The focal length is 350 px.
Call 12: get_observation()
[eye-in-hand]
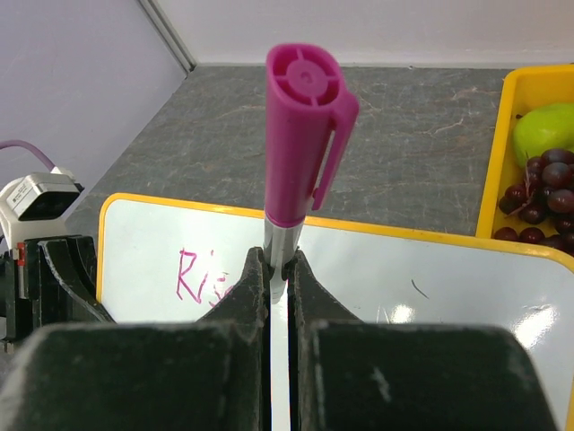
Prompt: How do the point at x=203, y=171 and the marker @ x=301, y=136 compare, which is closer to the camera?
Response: marker @ x=301, y=136

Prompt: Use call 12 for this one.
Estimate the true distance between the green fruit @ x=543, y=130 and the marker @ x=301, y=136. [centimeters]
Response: 37.4

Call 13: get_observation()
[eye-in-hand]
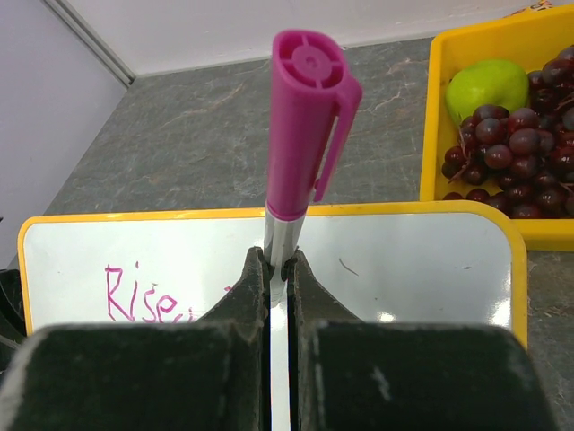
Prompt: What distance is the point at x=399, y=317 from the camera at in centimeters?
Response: 17.7

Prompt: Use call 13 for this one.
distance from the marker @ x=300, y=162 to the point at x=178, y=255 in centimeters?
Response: 17.8

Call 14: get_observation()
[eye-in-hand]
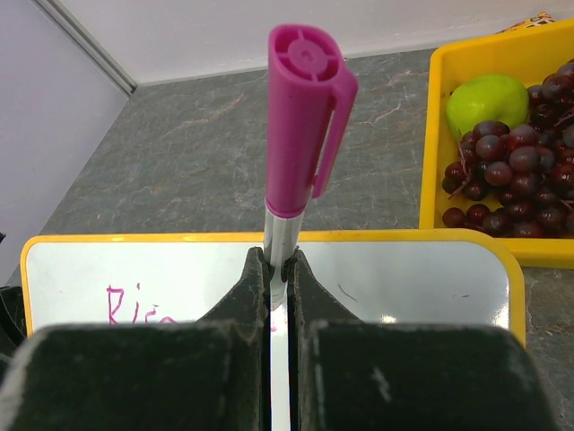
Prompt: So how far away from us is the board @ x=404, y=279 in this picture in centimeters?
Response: 17.4

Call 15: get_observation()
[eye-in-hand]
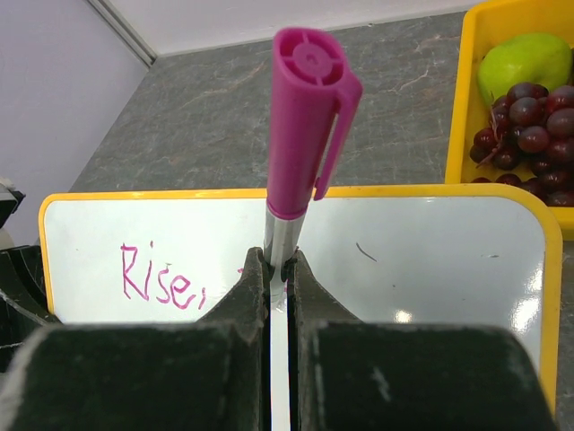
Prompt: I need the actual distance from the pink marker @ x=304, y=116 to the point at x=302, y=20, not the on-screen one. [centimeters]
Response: 61.6

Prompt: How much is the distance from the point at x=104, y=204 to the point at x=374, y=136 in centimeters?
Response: 29.7

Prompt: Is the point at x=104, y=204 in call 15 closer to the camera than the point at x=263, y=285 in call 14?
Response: no

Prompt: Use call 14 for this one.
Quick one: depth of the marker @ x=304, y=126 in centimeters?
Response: 5.9

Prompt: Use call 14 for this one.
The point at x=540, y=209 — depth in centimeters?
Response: 28.1

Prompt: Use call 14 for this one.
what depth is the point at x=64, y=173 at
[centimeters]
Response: 74.8

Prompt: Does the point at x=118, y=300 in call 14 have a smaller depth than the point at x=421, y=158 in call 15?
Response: yes

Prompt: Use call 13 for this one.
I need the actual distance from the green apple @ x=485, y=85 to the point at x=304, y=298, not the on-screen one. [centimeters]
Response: 32.6

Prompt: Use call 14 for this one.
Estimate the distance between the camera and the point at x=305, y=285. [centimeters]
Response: 10.1

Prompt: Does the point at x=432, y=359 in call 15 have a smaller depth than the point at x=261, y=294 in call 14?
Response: yes

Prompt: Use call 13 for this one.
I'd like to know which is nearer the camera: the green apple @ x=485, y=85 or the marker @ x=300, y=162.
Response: marker

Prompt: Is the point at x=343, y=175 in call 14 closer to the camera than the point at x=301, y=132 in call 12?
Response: no

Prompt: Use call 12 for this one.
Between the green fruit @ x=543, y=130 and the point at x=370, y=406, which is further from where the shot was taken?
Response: green fruit @ x=543, y=130

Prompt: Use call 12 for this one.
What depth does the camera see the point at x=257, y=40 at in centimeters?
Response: 70.7

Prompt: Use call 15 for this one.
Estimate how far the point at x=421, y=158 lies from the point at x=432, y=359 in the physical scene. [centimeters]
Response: 36.9

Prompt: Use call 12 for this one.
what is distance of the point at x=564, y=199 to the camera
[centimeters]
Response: 28.8

